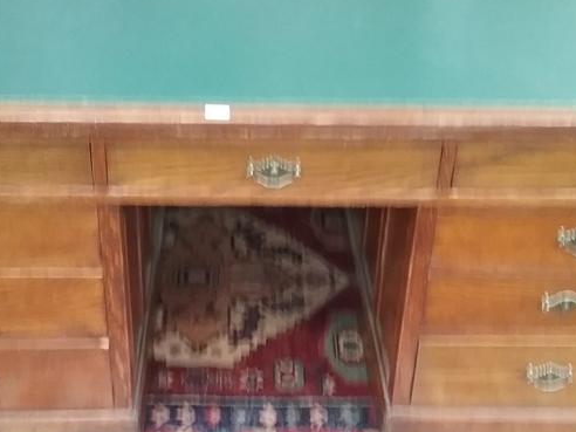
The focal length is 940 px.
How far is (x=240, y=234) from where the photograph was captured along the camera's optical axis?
2.31 m

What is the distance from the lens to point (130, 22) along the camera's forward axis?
1564mm

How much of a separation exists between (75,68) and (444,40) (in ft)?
1.93

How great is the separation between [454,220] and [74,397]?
2.34 ft

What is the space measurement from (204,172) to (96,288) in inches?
11.3

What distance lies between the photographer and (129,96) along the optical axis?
1312 millimetres

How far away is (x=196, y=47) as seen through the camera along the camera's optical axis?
4.82ft

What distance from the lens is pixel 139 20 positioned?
5.16 ft

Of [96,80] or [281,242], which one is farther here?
[281,242]

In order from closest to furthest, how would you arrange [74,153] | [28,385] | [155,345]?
[74,153]
[28,385]
[155,345]

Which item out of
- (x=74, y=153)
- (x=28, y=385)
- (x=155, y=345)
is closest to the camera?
(x=74, y=153)

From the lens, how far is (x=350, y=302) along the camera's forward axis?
208 cm

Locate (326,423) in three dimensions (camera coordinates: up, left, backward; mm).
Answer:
(-387, -71, -1742)

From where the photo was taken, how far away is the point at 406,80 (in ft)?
4.58

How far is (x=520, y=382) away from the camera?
1.64 m

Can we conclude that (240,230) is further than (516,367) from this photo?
Yes

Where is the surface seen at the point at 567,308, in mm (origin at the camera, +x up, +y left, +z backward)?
(-152, -457, -1543)

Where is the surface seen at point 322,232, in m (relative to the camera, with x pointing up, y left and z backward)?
(-0.04, -0.09, -2.33)

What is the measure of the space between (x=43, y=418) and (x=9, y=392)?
8 cm

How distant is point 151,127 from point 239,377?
2.38 feet

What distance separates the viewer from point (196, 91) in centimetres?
133

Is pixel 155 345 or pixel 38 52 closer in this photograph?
pixel 38 52

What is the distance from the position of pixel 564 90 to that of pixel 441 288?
1.18 ft
